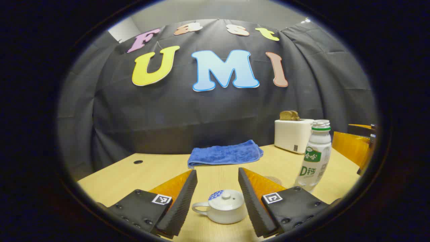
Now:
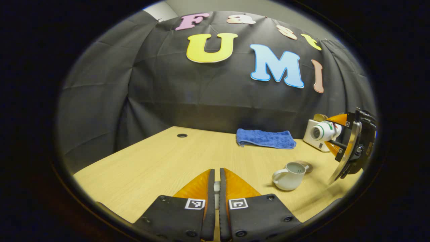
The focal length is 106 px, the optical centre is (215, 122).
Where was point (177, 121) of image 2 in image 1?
[136, 148]
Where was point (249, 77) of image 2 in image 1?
[192, 89]
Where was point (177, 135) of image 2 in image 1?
[134, 162]
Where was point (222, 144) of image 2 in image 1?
[172, 168]
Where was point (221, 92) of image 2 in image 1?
[166, 112]
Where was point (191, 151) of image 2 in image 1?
[139, 178]
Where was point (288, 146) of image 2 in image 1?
[250, 159]
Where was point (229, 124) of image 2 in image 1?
[184, 144]
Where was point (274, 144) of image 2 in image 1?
[231, 159]
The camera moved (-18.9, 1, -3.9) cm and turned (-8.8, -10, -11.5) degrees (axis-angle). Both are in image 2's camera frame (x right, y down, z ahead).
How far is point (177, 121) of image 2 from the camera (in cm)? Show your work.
Match in image 1: (136, 148)
Lens distortion: too large to triangulate
Estimated depth ≈ 70.2 cm
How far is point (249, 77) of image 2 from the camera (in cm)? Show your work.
Match in image 1: (192, 89)
Lens distortion: too large to triangulate
Estimated depth ≈ 56.9 cm
